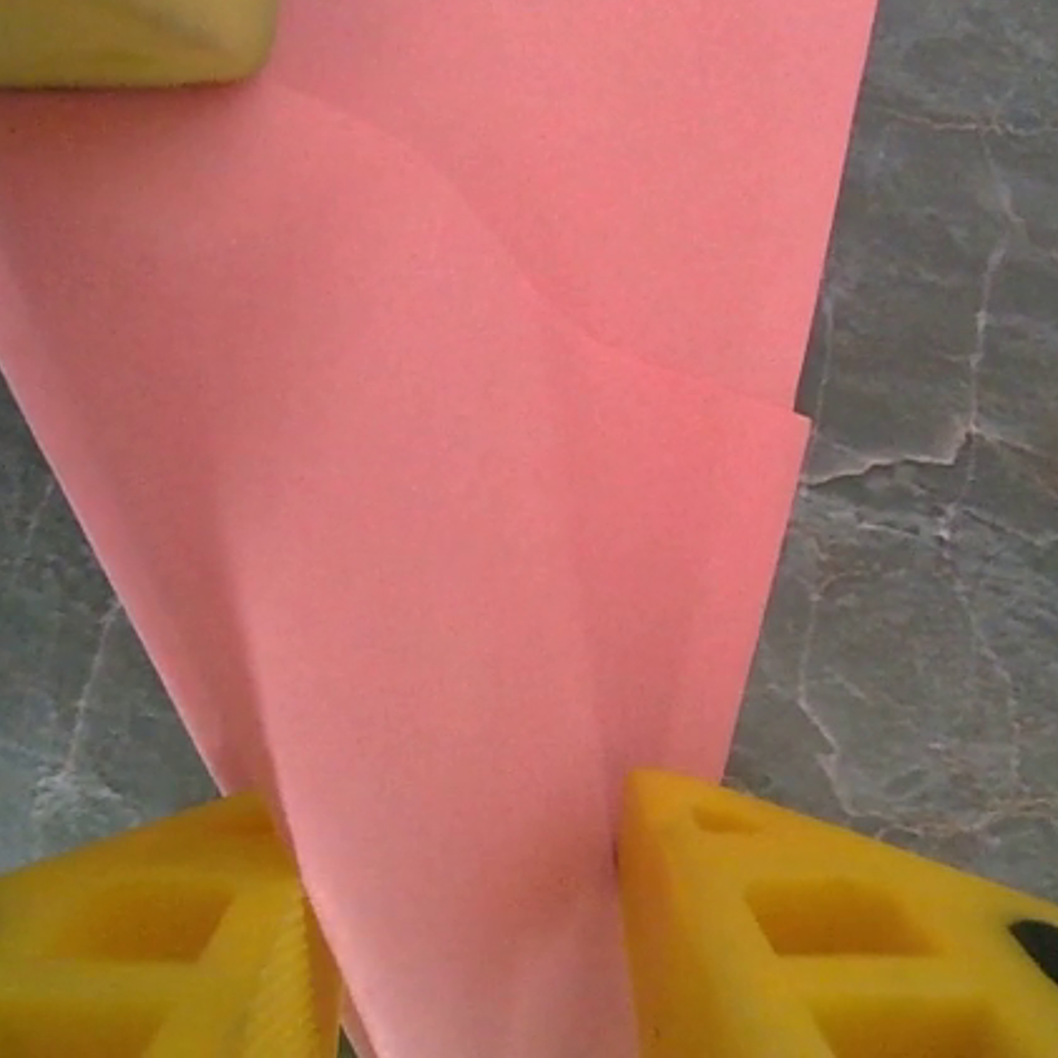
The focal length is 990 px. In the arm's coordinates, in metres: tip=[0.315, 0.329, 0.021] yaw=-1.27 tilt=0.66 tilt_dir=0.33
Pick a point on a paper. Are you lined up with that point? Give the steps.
Paper: pixel (523, 322)
Going straight down, the gripper lands at: (491, 816)
Gap right in the picture ≈ 0.004 m
Gap up in the picture ≈ 0.046 m
Picture right, in the arm's axes = (cos(yaw), sin(yaw)) = (cos(-1.27), sin(-1.27)) = (0.296, -0.955)
Picture up, in the arm's axes = (-sin(yaw), cos(yaw)) = (0.955, 0.296)
Move = gap right × picture right + gap up × picture up = 0.004 × (0.296, -0.955) + 0.046 × (0.955, 0.296) = (0.045, 0.010) m
Target = tip + move = (0.315, 0.329) + (0.045, 0.010) = (0.360, 0.339) m
Length of the move = √(0.045² + 0.010²) = 0.046 m
Lined up (within 0.02 m)? 0.046 ≥ 0.02, so no
